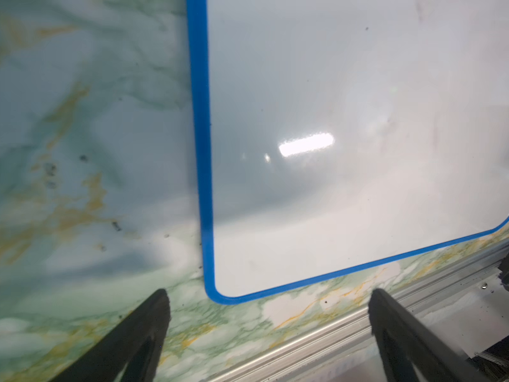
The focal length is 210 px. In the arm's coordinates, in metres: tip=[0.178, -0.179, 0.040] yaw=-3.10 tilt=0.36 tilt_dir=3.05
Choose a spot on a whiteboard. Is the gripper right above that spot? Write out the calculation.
Whiteboard: at (377, 114)
Spot straight below the gripper: (244, 248)
Error right in the picture ≈ 0.072 m
Error up in the picture ≈ 0.064 m
Picture right, in the arm's axes = (cos(yaw), sin(yaw)) = (cos(-3.10), sin(-3.10)) = (-0.999, -0.042)
Picture up, in the arm's axes = (-sin(yaw), cos(yaw)) = (0.042, -0.999)
Move = error right * picture right + error up * picture up = 0.072 * (-0.999, -0.042) + 0.064 * (0.042, -0.999) = (-0.069, -0.067) m
Target = tip + move = (0.178, -0.179) + (-0.069, -0.067) = (0.109, -0.246) m
Distance to move = sqrt((-0.069)^2 + (-0.067)^2) = 0.096 m
Lined up (within 0.02 m)? 0.096 >= 0.02, so no
